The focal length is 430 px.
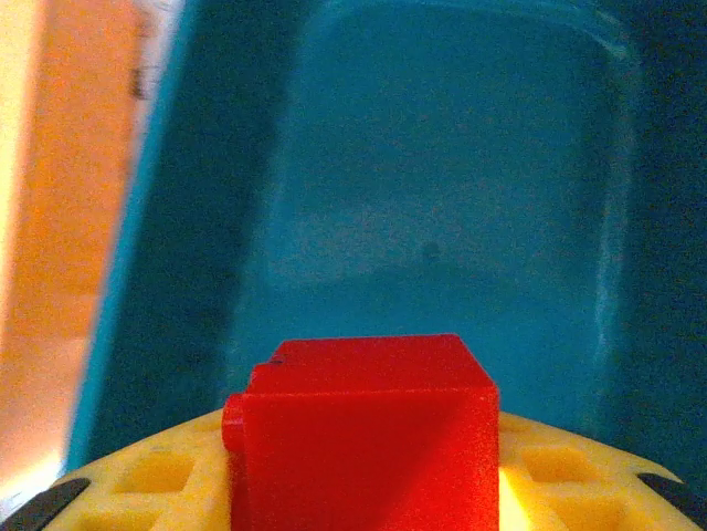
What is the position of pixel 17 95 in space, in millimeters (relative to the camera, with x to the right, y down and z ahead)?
(-94, -47, 118)

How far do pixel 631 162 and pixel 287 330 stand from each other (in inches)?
5.68

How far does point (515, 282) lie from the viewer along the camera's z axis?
16.1 cm

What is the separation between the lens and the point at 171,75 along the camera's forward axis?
115 mm

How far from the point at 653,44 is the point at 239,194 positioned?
0.162 meters

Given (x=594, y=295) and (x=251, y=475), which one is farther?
(x=594, y=295)

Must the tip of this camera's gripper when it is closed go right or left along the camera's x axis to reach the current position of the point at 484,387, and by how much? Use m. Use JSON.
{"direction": "right", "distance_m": 0.017}

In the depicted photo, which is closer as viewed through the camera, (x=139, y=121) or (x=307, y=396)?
(x=307, y=396)

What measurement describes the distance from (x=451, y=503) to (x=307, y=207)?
0.421 feet

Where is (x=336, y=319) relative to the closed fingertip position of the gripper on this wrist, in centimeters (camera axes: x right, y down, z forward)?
(-0.9, -1.5, 7.2)

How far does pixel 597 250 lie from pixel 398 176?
80mm

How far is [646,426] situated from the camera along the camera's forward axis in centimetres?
13.1

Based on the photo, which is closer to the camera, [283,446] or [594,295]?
[283,446]

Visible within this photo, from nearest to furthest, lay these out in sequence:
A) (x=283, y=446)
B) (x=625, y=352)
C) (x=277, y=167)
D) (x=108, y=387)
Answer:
(x=283, y=446) < (x=108, y=387) < (x=625, y=352) < (x=277, y=167)

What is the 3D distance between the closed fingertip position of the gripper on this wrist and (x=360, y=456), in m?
0.034

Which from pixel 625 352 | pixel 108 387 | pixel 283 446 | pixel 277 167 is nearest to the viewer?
pixel 283 446

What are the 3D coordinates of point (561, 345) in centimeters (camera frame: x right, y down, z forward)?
(7.5, 2.9, 15.7)

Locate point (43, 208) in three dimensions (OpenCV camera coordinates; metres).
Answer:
(-0.095, -0.017, 0.129)

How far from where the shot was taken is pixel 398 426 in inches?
2.40

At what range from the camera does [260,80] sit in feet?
0.515

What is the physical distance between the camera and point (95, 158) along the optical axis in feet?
0.514

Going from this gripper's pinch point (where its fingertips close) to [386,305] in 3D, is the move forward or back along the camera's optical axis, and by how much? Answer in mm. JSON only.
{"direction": "forward", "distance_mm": 71}

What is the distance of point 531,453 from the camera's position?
6.9cm

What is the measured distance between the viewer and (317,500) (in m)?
0.062

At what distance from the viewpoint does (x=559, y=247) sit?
0.161 meters

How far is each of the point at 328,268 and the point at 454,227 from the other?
51mm

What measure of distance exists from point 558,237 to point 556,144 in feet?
0.120
